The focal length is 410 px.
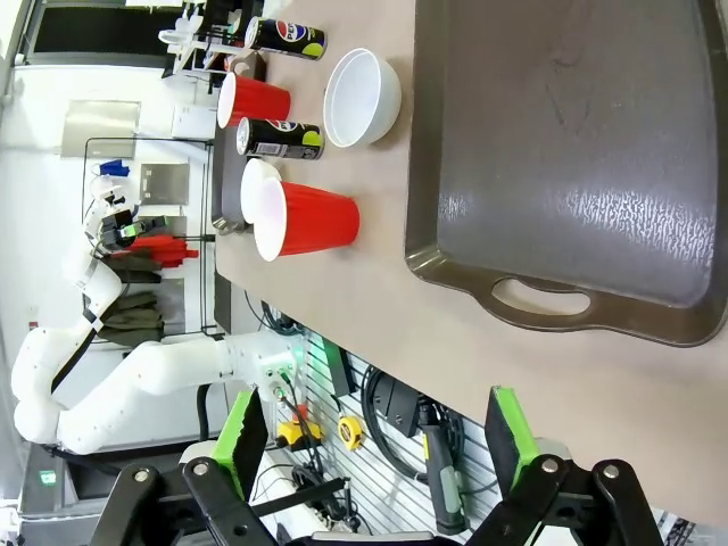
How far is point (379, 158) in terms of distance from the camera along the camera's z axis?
46.4 cm

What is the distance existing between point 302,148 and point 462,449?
1.615 feet

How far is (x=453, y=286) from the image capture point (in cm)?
34.3

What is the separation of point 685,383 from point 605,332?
70 mm

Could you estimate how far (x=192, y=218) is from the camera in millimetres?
4225

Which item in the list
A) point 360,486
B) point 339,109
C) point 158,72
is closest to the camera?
point 339,109

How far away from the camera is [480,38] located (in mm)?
323

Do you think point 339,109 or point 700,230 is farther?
point 339,109

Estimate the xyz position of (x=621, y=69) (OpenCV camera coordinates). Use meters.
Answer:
(0.176, -0.148, 0.223)

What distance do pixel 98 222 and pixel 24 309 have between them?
391.6 centimetres

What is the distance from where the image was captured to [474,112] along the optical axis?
340 mm

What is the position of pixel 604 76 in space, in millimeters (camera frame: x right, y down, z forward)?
(167, -146, 235)

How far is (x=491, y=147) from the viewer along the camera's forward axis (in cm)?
32.8

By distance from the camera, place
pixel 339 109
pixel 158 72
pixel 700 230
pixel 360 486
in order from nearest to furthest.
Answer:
1. pixel 700 230
2. pixel 339 109
3. pixel 360 486
4. pixel 158 72

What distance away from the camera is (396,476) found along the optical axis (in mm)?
702

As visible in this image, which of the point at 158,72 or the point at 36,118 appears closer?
the point at 36,118

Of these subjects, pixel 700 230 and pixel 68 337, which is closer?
pixel 700 230

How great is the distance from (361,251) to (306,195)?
0.324 ft

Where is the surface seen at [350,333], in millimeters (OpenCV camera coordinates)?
(-24, 67, 532)

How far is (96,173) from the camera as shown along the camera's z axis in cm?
354.1

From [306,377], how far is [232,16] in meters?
3.01

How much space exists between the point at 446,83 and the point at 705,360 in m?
0.33

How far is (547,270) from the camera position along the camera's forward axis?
29.5 centimetres
